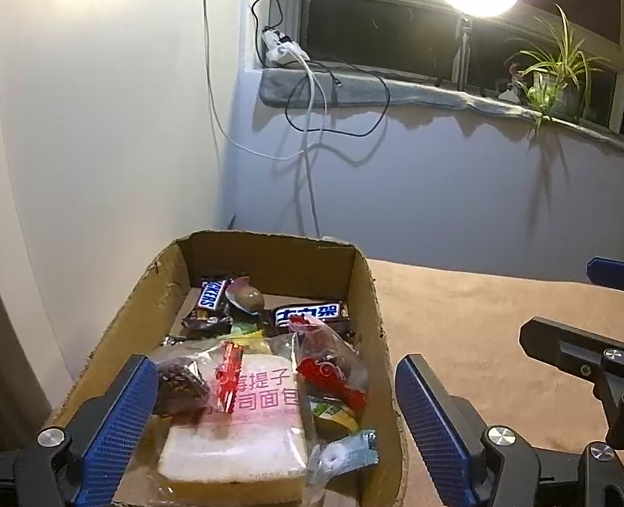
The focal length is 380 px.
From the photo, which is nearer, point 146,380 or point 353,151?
point 146,380

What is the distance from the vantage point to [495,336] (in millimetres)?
342

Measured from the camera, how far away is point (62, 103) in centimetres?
20.9

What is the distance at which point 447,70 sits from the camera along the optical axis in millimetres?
1361

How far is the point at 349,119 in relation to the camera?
0.744 meters

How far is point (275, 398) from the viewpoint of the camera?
0.202 m

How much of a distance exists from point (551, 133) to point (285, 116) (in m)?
0.605

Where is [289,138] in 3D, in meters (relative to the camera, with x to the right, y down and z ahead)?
(-0.044, -0.239, 0.768)

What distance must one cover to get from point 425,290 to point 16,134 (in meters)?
0.391

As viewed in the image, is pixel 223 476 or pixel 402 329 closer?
pixel 223 476

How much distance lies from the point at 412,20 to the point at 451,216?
953 millimetres

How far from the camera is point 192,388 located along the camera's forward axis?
186mm

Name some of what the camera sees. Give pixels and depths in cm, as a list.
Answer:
- cardboard box (371, 293): 28.5 cm

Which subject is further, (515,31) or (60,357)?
(515,31)

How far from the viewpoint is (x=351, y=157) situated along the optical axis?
30.81 inches

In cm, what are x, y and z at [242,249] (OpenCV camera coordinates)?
(-6.4, -0.4, 34.8)

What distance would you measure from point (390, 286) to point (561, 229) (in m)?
0.701

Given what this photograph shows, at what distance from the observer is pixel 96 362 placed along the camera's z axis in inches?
7.49
